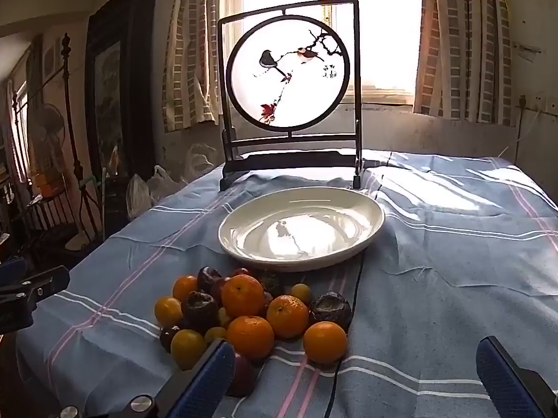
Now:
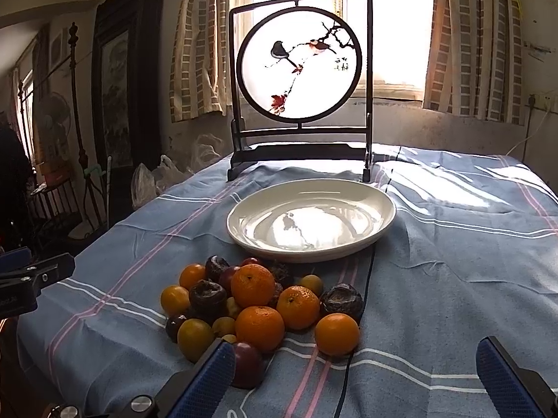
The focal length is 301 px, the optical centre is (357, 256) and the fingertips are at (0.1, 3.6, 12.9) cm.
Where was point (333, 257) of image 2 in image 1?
[323, 265]
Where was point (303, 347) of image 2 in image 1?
[293, 355]
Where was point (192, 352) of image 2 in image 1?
[185, 361]
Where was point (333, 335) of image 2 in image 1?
[321, 343]
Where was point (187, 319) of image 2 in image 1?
[180, 330]
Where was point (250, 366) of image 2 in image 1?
[242, 373]
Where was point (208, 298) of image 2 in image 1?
[200, 308]
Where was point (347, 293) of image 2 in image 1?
[336, 301]
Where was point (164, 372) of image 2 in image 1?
[160, 381]
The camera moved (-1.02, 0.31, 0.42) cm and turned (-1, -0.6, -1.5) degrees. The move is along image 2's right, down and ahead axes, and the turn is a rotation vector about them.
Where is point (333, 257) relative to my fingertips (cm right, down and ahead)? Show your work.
Match in image 1: (323, 265)
Lens distortion: small
Without the rotation = (323, 265) rotated by (1, 0.6, 1.5) degrees = (326, 259)
Parallax in x = 326 - 333 = -7 px, too small to triangulate
Depth by eye ≈ 36.0 cm
Right of the camera = (x - centre x) * depth / focal length = (333 - 357) * 36.0 / 301 = -2.9 cm
Down from the camera = (y - centre y) * depth / focal length = (257 - 256) * 36.0 / 301 = 0.1 cm
Offset = (right, down, depth) - fingertips = (-2.9, 0.1, 36.0) - (0.1, 3.6, 12.9) = (-3.0, -3.5, 23.1) cm
Between the fingers? no
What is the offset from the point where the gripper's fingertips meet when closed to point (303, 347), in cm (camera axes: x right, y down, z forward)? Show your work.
Match in image 1: (293, 355)
Lens distortion: small
Without the rotation = (293, 355) rotated by (1, 0.6, 1.5) degrees = (294, 347)
Parallax in x = 294 - 303 = -9 px, too small to triangulate
Depth by eye ≈ 26.2 cm
Right of the camera ≈ -4.9 cm
Down from the camera ≈ 8.3 cm
Offset = (right, down, depth) - fingertips = (-4.9, 8.3, 26.2) - (0.1, 3.6, 12.9) = (-5.0, 4.7, 13.3) cm
Between the fingers? no
